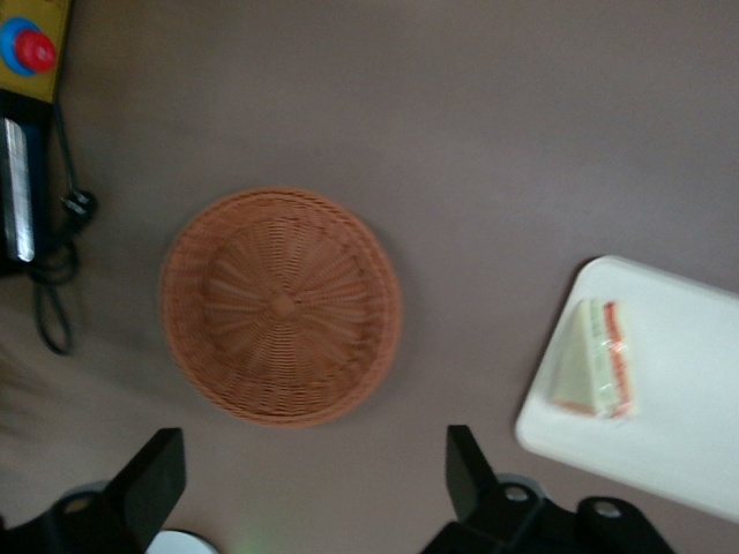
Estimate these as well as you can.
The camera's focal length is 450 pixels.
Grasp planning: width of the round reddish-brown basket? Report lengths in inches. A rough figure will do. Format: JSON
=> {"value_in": 12}
